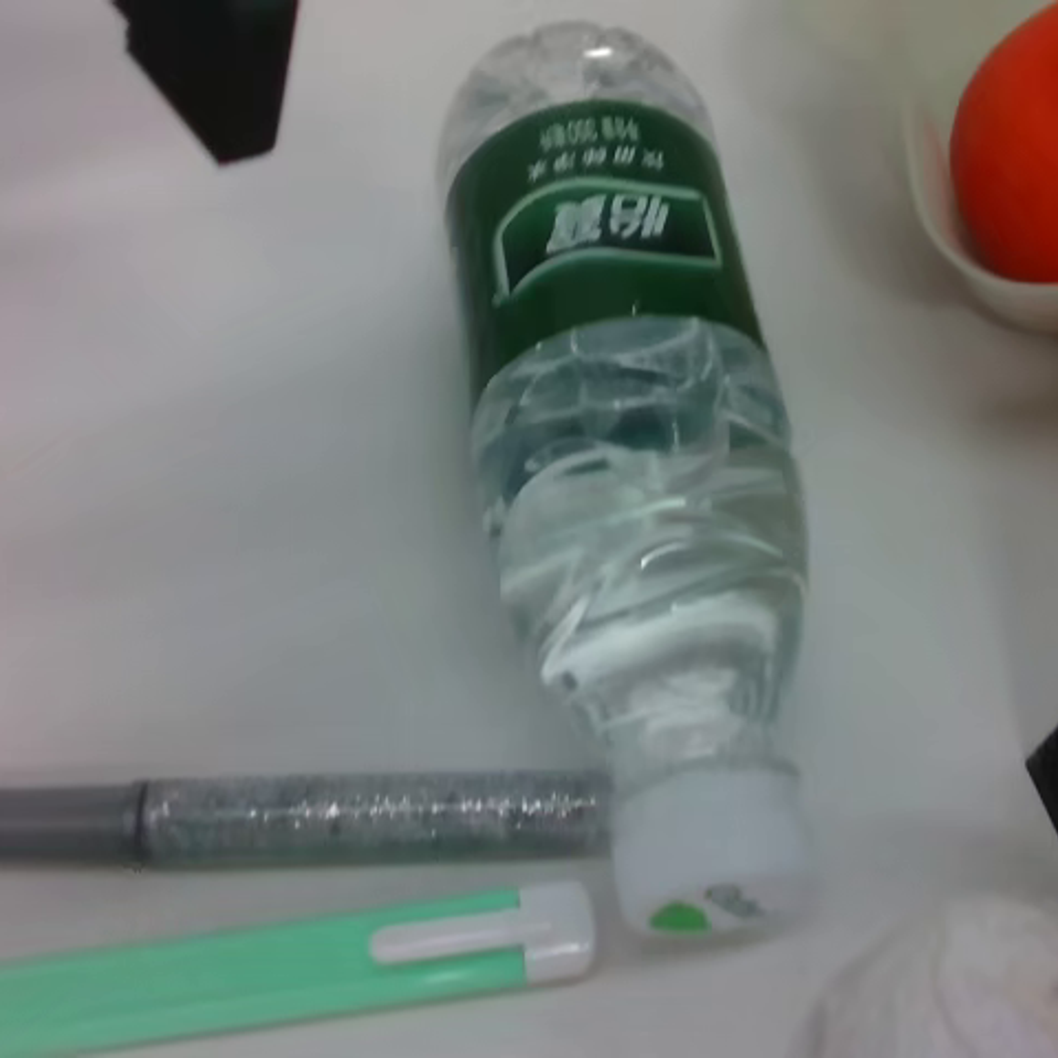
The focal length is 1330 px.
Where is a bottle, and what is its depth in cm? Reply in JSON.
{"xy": [629, 435], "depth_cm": 22.5}
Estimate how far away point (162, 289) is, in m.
0.301
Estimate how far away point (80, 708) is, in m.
0.248
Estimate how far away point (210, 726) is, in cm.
24.9
